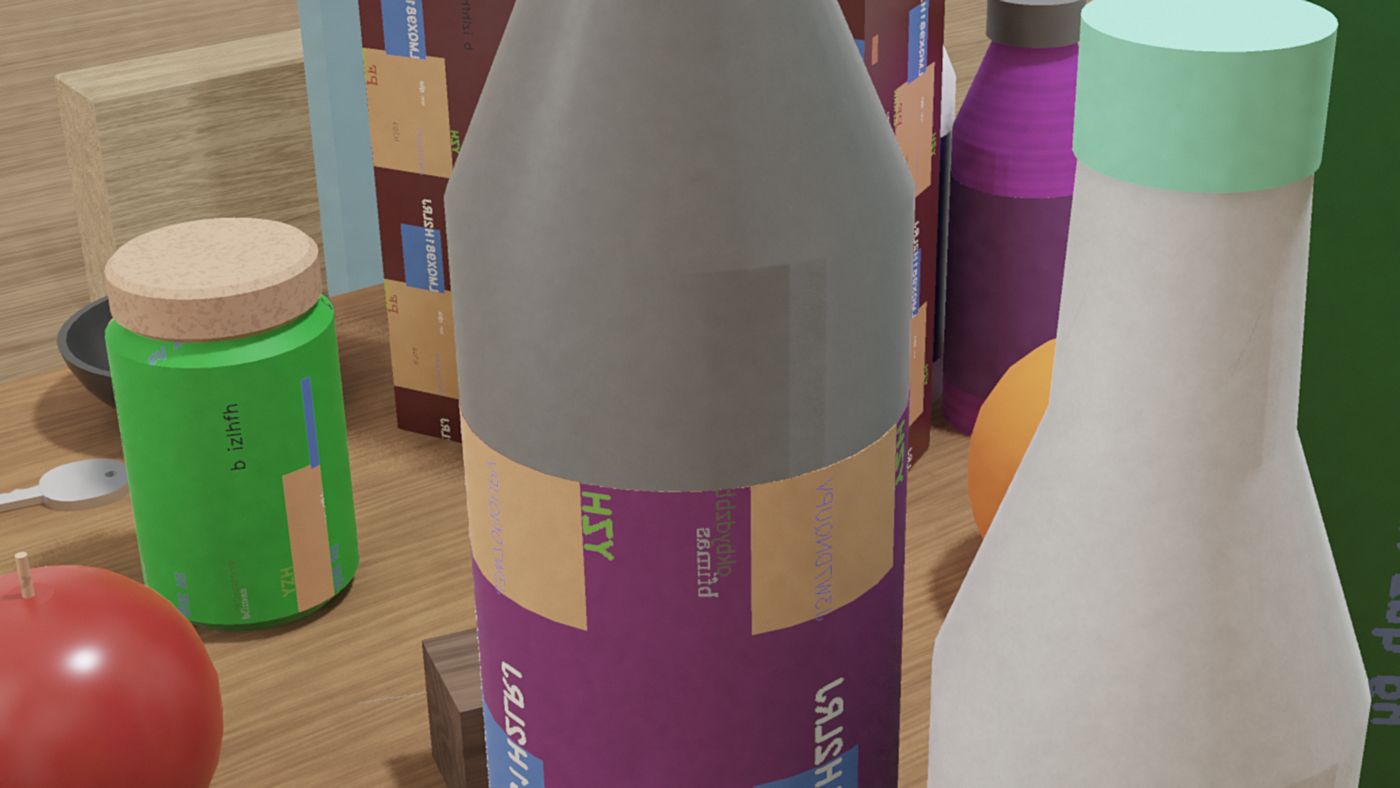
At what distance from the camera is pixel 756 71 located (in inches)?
11.44

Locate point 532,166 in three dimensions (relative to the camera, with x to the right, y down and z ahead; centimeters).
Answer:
(-2.5, -3.4, 29.6)

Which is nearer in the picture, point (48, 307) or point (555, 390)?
point (555, 390)

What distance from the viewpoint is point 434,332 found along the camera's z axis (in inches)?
25.15

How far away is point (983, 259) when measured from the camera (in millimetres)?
623

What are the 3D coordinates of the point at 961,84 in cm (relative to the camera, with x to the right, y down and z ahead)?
(43.8, -51.9, 334.7)

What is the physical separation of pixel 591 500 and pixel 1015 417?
238 mm

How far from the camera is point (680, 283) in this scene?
290mm

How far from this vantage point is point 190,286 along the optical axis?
1.666 feet

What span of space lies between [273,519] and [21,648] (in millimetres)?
116

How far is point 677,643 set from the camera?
12.46 inches

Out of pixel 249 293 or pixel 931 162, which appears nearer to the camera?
pixel 249 293

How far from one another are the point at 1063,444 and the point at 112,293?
12.94 inches

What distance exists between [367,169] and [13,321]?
828 mm

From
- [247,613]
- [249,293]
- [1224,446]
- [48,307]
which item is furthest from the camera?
[48,307]

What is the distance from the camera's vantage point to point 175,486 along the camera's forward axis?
1.731 ft

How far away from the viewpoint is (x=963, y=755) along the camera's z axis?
0.890 feet
